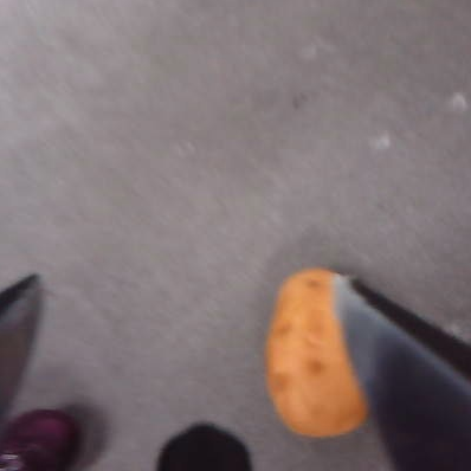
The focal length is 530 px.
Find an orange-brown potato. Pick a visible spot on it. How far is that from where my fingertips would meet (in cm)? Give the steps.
Where the fingertips would meet: at (197, 288), depth: about 13.4 cm
Orange-brown potato: at (313, 357), depth: about 27.8 cm
Forward = object depth - fingertip depth = 27.8 - 13.4 = 14.4 cm
Right of the fingertips: about 6.0 cm
Down from the fingertips: about 6.4 cm
Distance = sqrt(forward^2 + right^2 + down^2) = sqrt(14.4^2 + 6.0^2 + 6.4^2) = 16.9 cm
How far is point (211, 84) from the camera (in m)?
0.46
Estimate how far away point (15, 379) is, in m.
0.11
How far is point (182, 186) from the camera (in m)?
0.41
